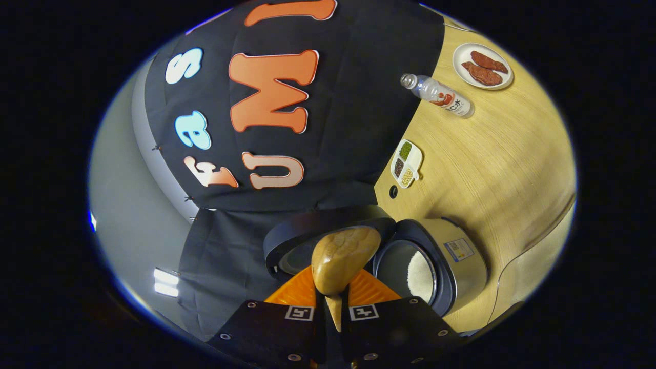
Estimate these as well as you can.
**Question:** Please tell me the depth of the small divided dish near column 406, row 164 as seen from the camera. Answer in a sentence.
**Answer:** The estimated depth of the small divided dish near column 406, row 164 from the camera is 21.3 in.

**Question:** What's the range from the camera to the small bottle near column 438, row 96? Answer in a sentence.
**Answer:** The camera's distance to the small bottle near column 438, row 96 comes out to 8.8 in.

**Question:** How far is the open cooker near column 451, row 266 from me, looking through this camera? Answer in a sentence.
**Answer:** In this image, the depth of the open cooker near column 451, row 266 is roughly 5.9 in.

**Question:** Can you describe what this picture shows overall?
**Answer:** A fisheye view looks past a gripper with orange fingers and a rounded wooden object between them. On the right, a table holds a plate of reddish-brown food, a bottle, a small divided dish and an open cooker with white rice in it. On the left, large orange and blue letters lie against a black cloth.

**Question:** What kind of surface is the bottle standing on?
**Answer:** A light wooden table

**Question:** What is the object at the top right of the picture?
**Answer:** It is a white plate holding pieces of reddish-brown food.

